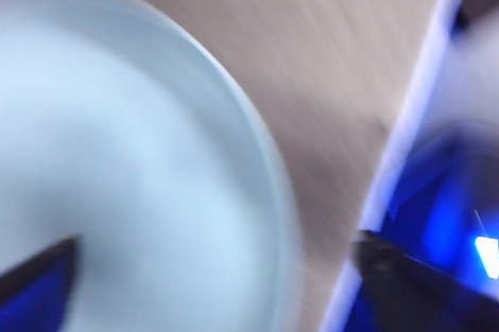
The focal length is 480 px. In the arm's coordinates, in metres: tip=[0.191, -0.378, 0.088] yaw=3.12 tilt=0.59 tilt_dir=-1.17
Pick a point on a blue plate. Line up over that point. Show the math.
Blue plate: pixel (32, 161)
Where the gripper would land: (262, 243)
Offset right in the image ≈ -0.102 m
Offset up in the image ≈ 0.037 m
Image right, in the arm's axes = (cos(yaw), sin(yaw)) = (cos(3.12), sin(3.12)) = (-1.000, 0.022)
Image up, in the arm's axes = (-sin(yaw), cos(yaw)) = (-0.022, -1.000)
Move = offset right × image right + offset up × image up = -0.102 × (-1.000, 0.022) + 0.037 × (-0.022, -1.000) = (0.101, -0.039) m
Target = tip + move = (0.191, -0.378) + (0.101, -0.039) = (0.292, -0.417) m
Length of the move = √(0.101² + (-0.039)²) = 0.108 m
Already lined up (within 0.02 m)? 0.108 ≥ 0.02, so no
